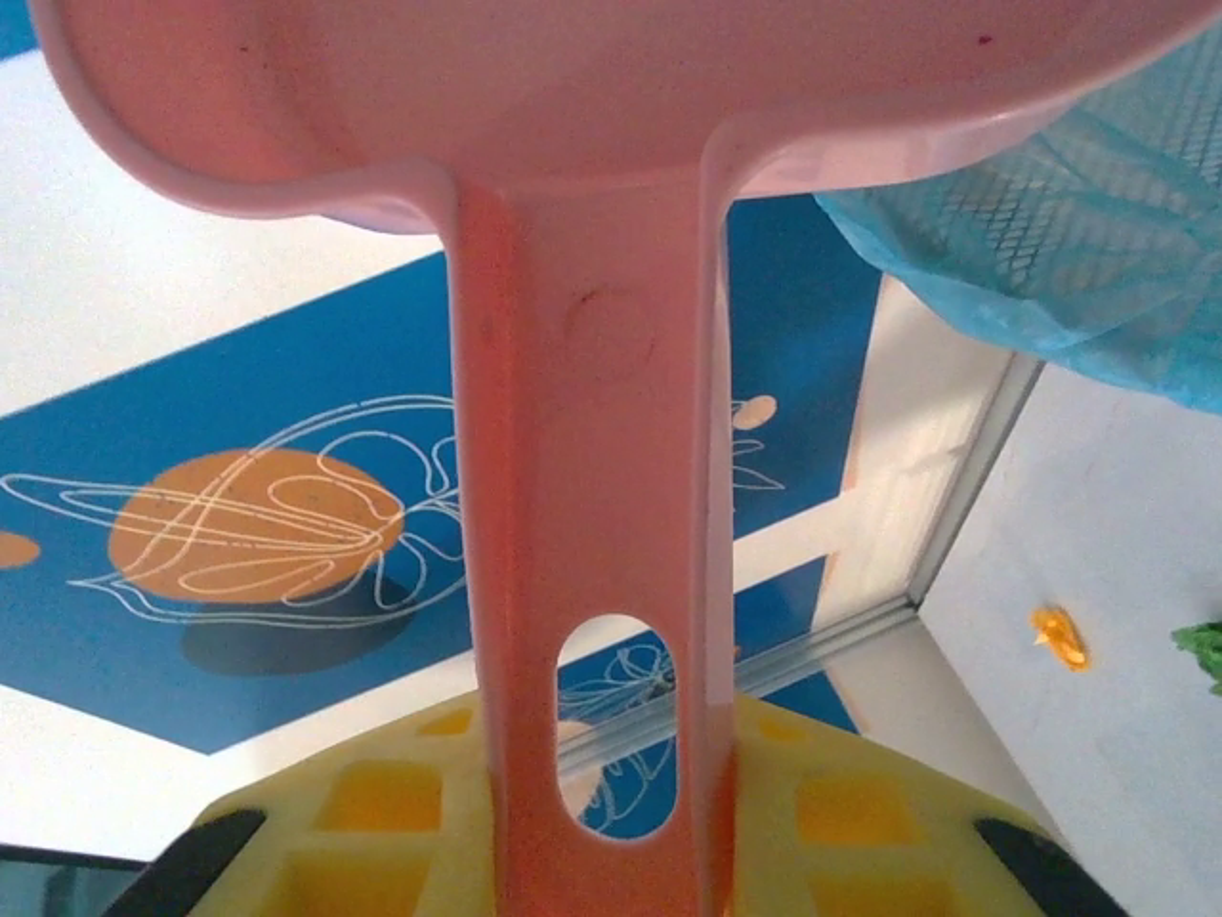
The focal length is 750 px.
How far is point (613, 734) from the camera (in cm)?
99.0
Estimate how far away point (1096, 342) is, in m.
0.105
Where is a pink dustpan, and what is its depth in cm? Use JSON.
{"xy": [575, 142], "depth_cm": 10.4}
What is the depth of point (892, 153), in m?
0.076
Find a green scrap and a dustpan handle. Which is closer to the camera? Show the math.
Green scrap: pixel (1203, 639), depth ≈ 45.9 cm
Dustpan handle: pixel (592, 335), depth ≈ 7.3 cm
Comparison: 7.3 < 45.9
Answer: dustpan handle
